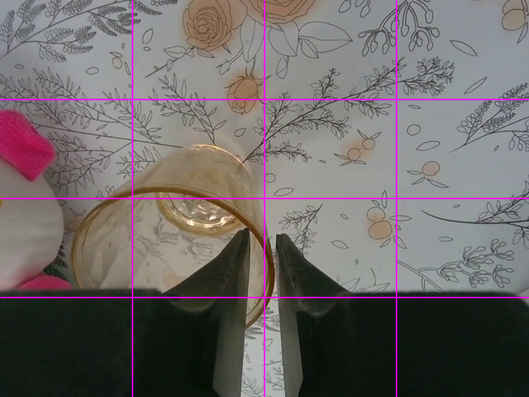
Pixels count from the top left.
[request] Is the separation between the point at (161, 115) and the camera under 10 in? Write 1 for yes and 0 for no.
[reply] 1
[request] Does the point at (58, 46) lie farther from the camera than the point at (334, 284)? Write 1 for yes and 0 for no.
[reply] 1
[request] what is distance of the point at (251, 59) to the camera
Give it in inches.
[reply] Approximately 6.6 in.
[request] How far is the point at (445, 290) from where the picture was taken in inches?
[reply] Approximately 7.4 in.
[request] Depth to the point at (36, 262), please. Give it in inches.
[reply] Approximately 7.0 in.
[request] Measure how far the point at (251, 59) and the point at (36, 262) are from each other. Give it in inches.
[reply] Approximately 6.3 in.
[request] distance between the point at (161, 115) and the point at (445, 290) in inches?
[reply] Approximately 7.6 in.
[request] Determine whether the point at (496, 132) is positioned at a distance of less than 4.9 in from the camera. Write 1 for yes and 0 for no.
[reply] 0
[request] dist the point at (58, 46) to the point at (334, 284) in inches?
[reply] Approximately 7.8 in.
